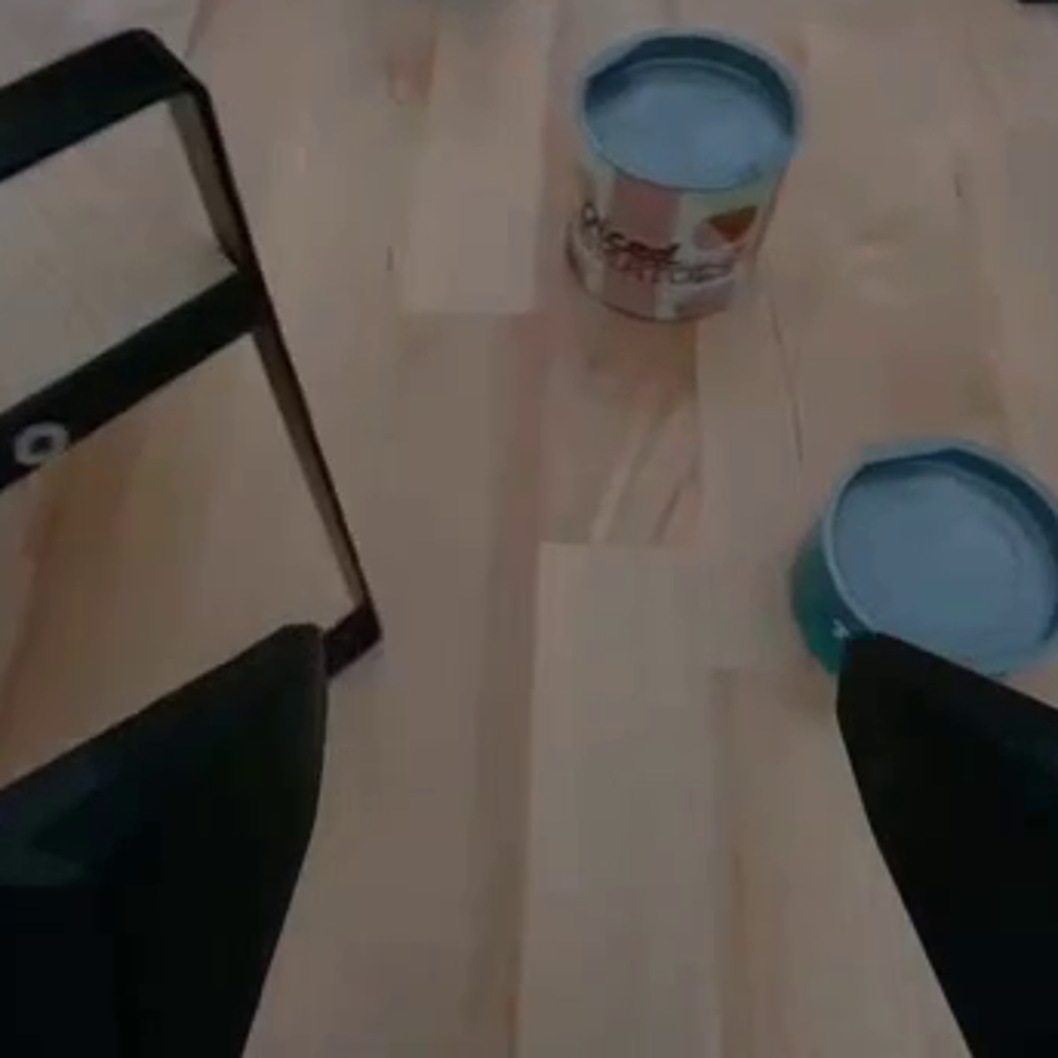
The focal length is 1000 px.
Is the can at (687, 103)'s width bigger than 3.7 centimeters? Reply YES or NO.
YES

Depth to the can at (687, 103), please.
Roughly 28.4 centimeters.

